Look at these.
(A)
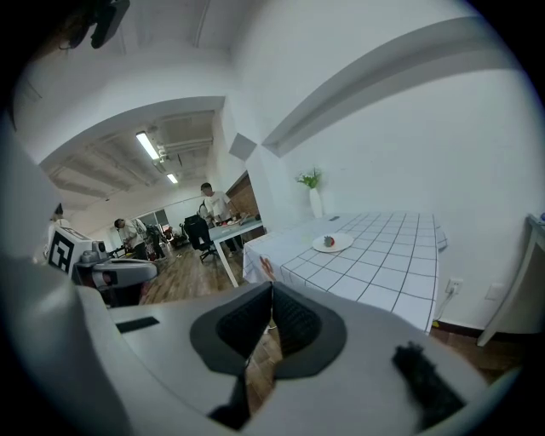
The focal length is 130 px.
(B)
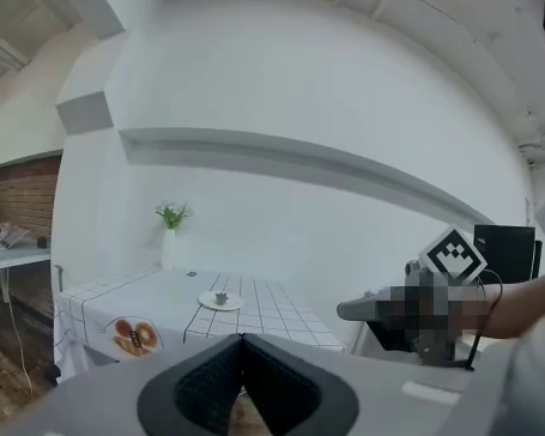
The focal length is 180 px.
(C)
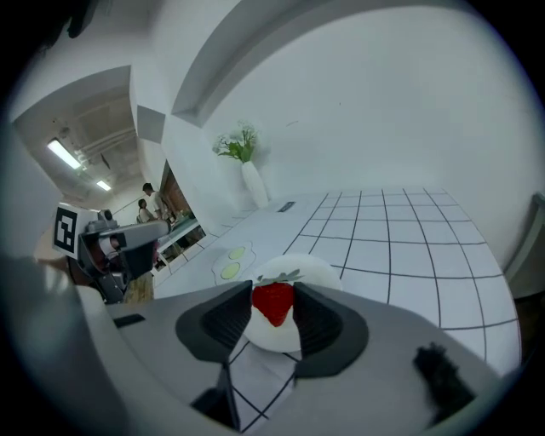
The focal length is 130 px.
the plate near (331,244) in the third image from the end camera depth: 43 centimeters
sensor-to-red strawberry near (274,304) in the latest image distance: 10 centimeters
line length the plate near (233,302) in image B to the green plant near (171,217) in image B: 51 centimeters
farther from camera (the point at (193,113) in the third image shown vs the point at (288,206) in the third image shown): the point at (193,113) in the third image shown
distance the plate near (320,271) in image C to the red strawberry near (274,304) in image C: 11 centimeters
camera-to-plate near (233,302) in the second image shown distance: 53 centimeters
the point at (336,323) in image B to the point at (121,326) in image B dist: 112 centimeters
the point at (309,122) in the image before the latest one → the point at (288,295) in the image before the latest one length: 84 centimeters
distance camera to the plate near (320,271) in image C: 18 centimeters
